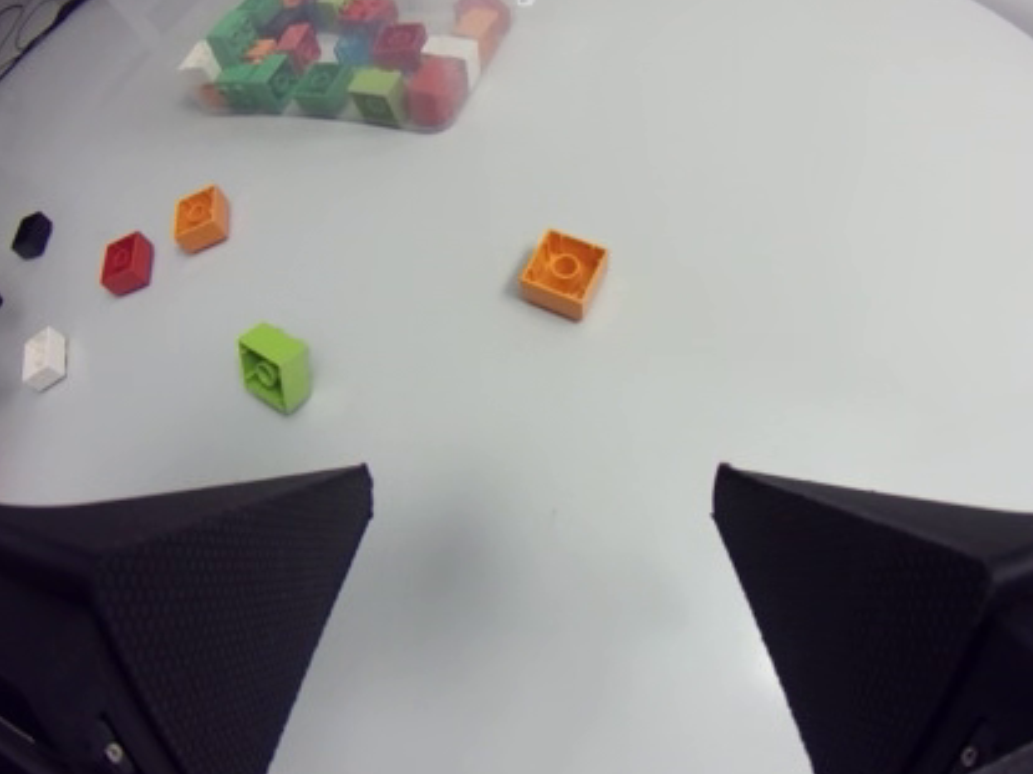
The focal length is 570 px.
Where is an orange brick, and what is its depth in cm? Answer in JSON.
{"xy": [561, 272], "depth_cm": 27.3}
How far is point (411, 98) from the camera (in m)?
0.306
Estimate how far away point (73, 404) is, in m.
0.273
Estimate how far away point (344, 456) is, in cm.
25.2
